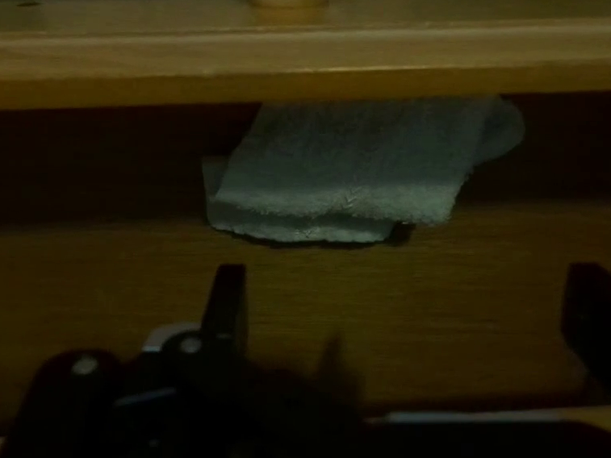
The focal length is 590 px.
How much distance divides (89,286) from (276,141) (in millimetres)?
165

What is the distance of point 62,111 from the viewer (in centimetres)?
32.8

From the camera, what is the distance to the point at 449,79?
0.200m

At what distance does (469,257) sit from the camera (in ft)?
1.298

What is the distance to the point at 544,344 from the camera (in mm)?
437

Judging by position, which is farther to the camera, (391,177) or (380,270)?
(380,270)

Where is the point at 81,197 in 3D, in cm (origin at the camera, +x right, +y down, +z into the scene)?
(-13.5, -1.9, 35.4)

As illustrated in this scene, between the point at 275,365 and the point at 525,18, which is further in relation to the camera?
the point at 275,365

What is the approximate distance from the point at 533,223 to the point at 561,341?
106 mm

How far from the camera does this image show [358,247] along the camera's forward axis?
387 millimetres

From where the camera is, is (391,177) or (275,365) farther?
(275,365)

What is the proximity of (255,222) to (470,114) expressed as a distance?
13.9 cm

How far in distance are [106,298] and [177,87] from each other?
9.36 inches

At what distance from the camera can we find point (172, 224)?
0.368 metres

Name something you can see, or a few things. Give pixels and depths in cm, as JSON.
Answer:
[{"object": "folded white cloth", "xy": [350, 164], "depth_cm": 32.1}]

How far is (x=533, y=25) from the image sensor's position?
8.40 inches

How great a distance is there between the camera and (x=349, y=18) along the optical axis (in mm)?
220

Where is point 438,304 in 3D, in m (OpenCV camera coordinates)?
(0.092, 0.052, 0.414)
